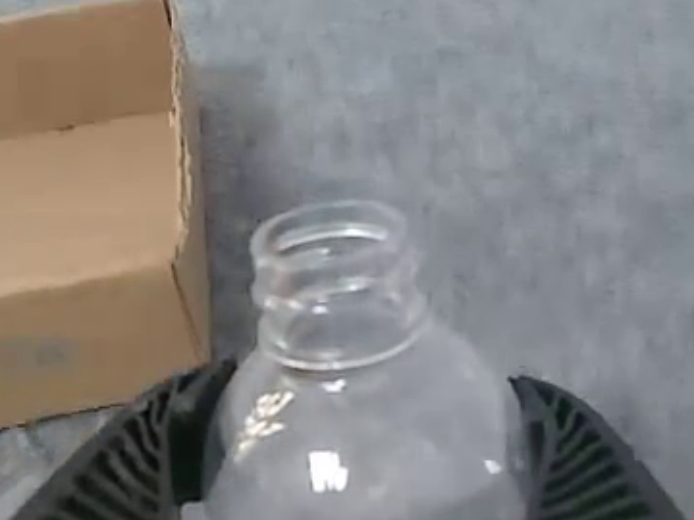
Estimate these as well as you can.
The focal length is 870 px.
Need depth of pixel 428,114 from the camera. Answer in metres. ~0.343m
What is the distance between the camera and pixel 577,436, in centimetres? ~10.8cm
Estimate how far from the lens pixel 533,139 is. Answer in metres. ~0.325m
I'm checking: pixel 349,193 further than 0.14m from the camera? yes
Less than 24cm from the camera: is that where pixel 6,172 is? no
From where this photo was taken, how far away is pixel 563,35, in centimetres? ~37.2cm
